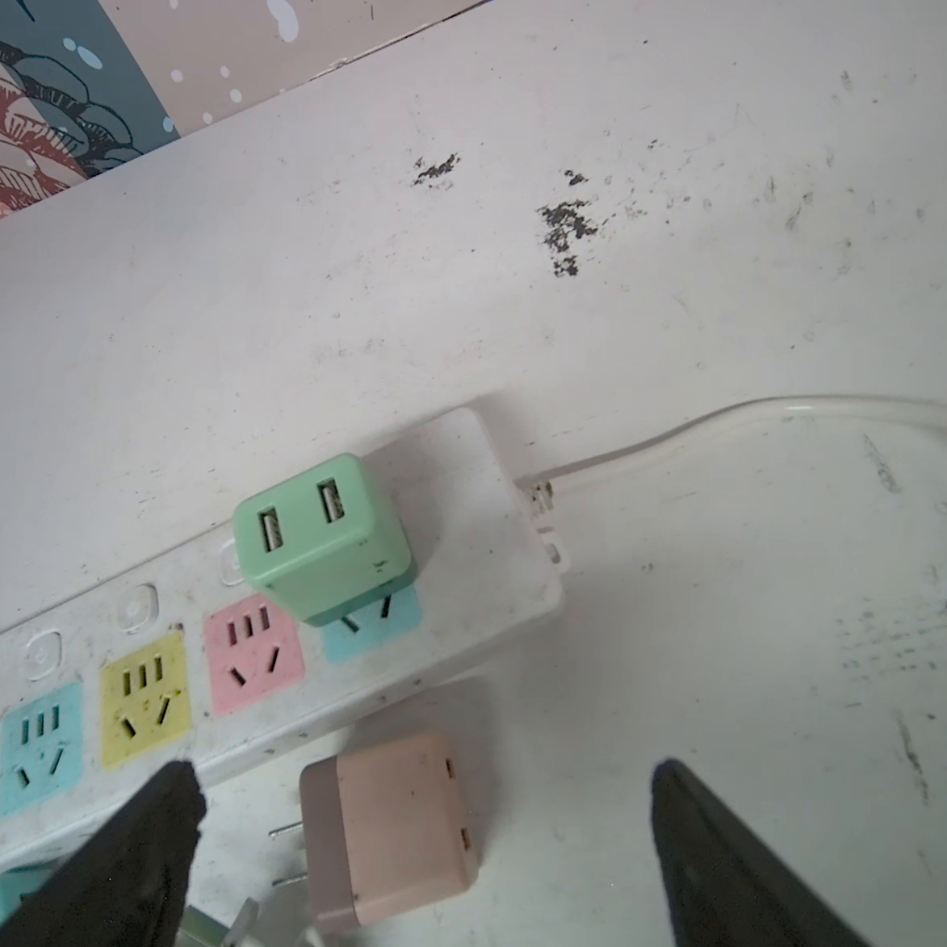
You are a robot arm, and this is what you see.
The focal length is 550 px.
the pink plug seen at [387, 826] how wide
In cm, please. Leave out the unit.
4.9
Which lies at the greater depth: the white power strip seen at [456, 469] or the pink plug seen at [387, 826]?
white power strip
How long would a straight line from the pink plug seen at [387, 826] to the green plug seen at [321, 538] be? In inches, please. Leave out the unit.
3.2
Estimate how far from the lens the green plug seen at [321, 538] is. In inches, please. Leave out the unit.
5.6
